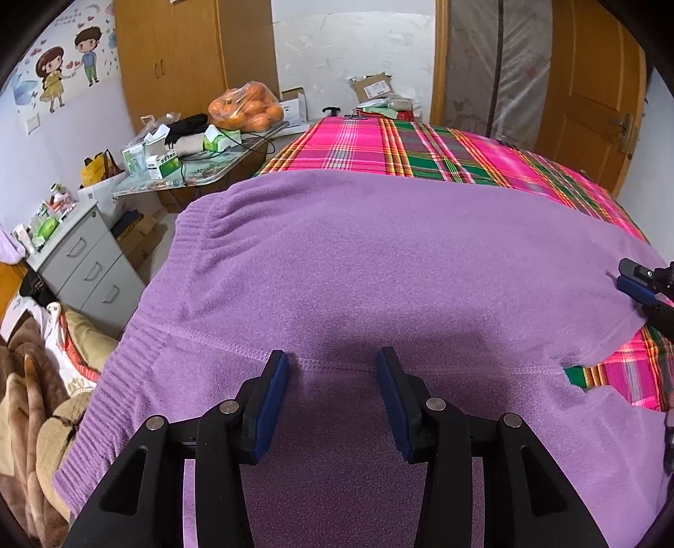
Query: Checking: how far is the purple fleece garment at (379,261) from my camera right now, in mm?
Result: 157
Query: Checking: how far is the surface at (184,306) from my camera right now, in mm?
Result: 139
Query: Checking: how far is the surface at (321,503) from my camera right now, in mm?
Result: 77
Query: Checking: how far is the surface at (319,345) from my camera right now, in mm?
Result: 123
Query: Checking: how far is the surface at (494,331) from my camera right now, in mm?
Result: 123
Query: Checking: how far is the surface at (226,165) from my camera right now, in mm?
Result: 645
